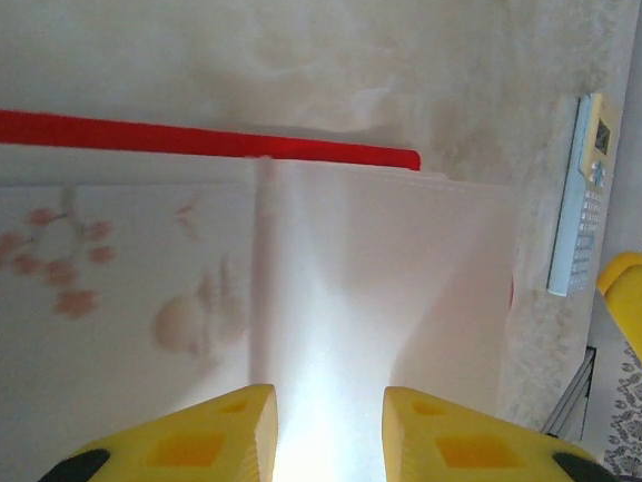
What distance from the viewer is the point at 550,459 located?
0.061m

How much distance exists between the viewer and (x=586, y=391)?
61.6 cm

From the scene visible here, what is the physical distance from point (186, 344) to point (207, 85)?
0.060 metres

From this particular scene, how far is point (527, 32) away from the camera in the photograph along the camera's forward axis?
0.242m

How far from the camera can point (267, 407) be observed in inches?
3.22

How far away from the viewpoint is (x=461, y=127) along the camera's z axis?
200mm

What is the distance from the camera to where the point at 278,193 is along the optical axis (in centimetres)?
11.1

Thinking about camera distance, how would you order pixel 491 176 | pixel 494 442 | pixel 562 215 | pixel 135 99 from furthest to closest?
pixel 562 215 → pixel 491 176 → pixel 135 99 → pixel 494 442

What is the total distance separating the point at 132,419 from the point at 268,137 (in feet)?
0.245

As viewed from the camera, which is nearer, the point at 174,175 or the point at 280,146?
the point at 174,175

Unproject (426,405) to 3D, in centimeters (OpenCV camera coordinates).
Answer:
(2.0, 3.1, 8.0)

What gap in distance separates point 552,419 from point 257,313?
1.582 ft

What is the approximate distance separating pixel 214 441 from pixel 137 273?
0.039 meters

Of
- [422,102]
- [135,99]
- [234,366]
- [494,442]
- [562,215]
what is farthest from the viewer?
[562,215]

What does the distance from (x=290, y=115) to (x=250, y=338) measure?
0.061m

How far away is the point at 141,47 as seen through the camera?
0.089 m

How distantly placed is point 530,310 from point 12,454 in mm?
335

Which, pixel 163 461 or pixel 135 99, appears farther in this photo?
pixel 135 99

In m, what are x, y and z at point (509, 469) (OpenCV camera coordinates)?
(0.026, 0.032, 0.060)

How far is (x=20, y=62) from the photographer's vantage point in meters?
0.075

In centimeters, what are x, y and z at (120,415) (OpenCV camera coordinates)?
(-4.2, 3.6, 9.0)

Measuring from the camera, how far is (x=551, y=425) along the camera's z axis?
46.9cm
